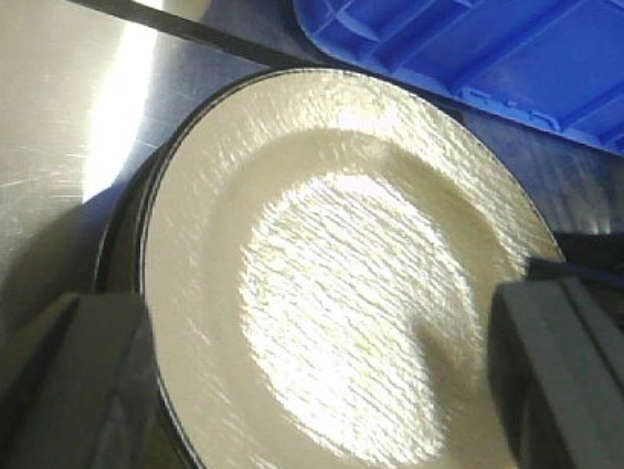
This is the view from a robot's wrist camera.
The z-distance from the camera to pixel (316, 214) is 0.323 m.
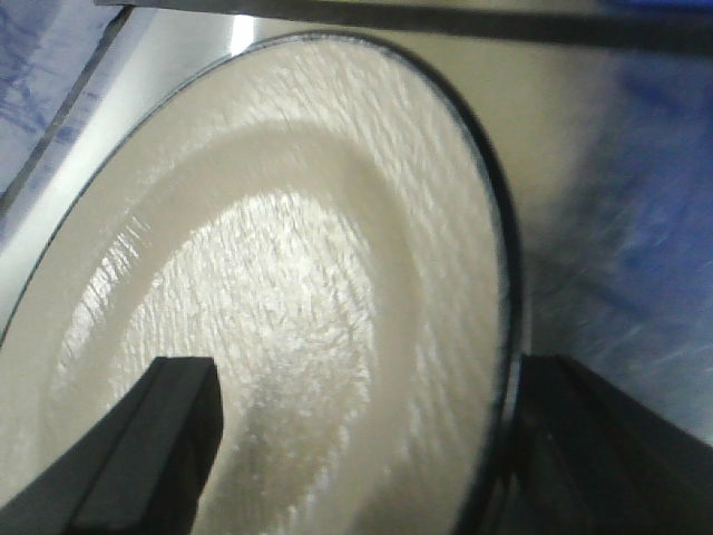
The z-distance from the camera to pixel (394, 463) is 0.116 m.
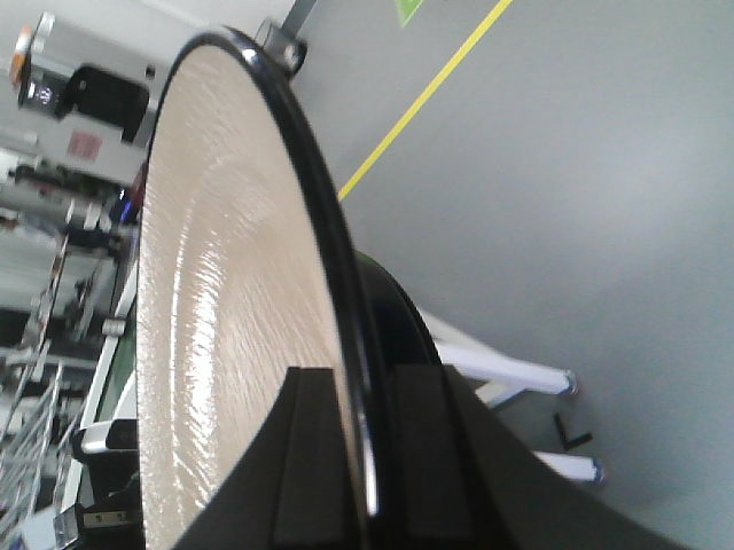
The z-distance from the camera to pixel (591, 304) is 1.335 m.
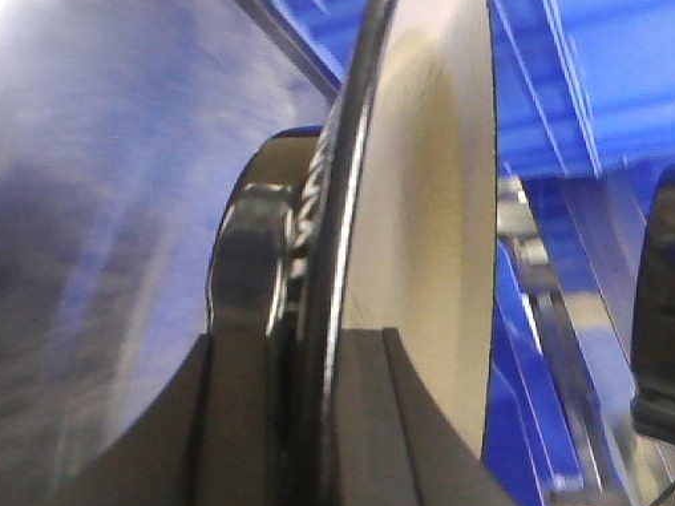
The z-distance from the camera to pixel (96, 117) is 0.252 m.
